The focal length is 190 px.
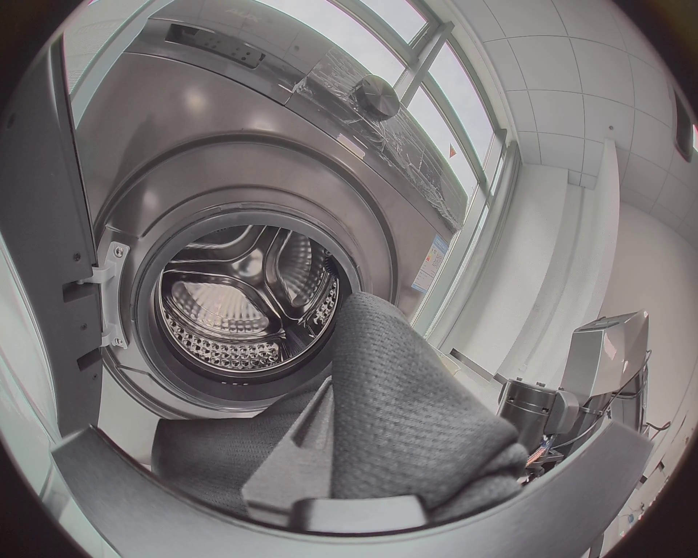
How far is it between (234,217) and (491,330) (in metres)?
2.334

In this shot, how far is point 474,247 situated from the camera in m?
1.891

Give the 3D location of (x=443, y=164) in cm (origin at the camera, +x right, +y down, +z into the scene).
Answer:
(16.7, -20.1, 28.1)

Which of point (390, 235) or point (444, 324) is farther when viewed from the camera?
point (444, 324)

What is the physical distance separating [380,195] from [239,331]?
51.9 cm

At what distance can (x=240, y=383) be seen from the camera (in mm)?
291

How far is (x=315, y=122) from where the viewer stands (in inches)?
6.41

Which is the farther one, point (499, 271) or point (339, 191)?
point (499, 271)

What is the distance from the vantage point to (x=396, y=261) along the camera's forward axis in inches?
12.05

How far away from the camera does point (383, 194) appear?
0.795 feet

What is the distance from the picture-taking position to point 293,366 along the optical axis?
0.353m

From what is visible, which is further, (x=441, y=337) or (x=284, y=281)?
(x=441, y=337)

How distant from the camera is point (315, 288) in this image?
1.953 ft

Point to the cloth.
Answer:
[408,392]

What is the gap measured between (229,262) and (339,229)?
0.338 meters

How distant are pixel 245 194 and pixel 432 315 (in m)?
2.085

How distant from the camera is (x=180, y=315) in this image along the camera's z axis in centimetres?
38.4

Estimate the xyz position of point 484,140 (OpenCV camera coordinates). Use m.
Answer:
(1.533, -1.568, 1.539)
